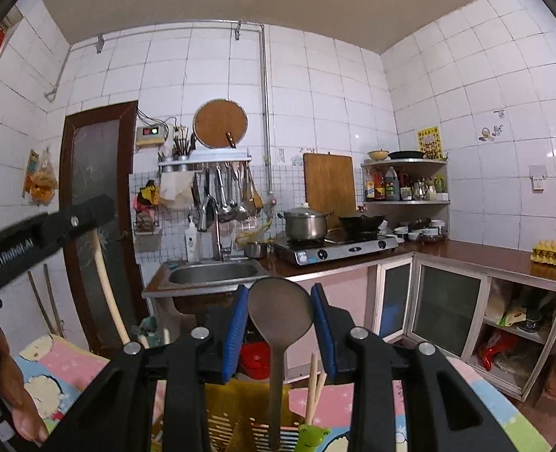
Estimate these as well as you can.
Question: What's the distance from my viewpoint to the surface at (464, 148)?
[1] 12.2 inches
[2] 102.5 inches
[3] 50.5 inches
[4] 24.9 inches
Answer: 3

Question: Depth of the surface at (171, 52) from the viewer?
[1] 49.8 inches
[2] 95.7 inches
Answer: 1

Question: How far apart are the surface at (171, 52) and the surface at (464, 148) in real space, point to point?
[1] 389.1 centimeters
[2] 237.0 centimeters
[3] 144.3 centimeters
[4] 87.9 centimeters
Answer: 2

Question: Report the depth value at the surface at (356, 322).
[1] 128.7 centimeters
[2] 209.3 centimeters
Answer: 1

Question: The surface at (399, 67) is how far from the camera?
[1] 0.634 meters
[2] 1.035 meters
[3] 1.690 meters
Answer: 3

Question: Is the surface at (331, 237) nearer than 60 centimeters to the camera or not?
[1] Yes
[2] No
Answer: 2

